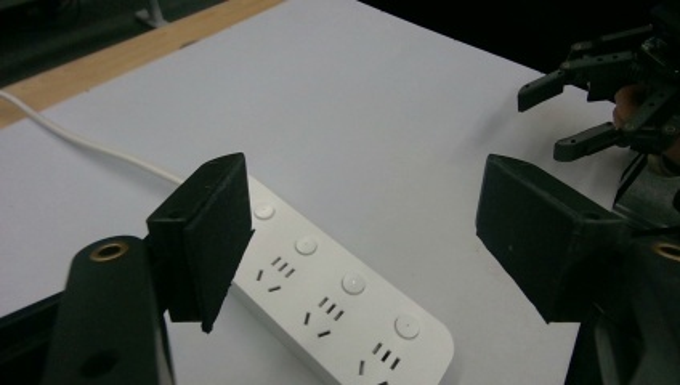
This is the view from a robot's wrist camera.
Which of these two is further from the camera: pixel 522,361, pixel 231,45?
Pixel 231,45
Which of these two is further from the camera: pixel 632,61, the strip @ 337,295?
Pixel 632,61
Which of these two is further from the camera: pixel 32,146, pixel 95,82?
Pixel 95,82
